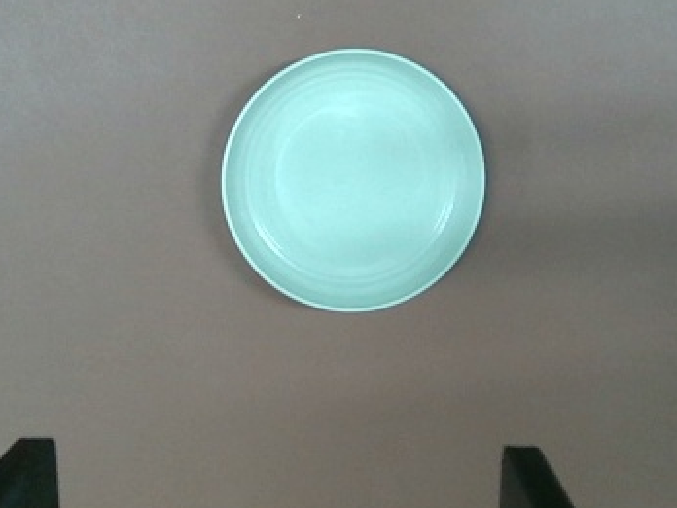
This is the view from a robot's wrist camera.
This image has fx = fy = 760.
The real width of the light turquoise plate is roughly 18.0 centimetres.
